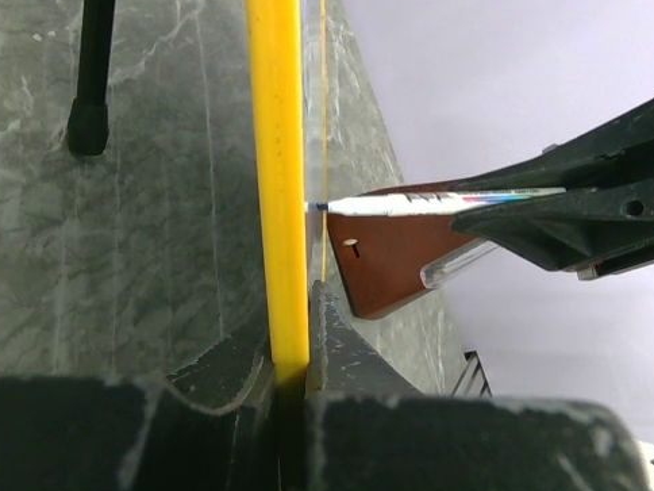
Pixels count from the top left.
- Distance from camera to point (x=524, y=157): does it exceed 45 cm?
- Yes
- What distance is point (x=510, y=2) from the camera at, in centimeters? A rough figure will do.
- 68 cm
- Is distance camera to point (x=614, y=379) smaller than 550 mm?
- No
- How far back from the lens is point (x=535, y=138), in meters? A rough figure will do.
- 0.69 m
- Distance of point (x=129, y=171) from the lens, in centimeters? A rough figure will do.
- 29 cm
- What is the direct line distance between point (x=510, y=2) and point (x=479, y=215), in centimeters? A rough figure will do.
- 55 cm
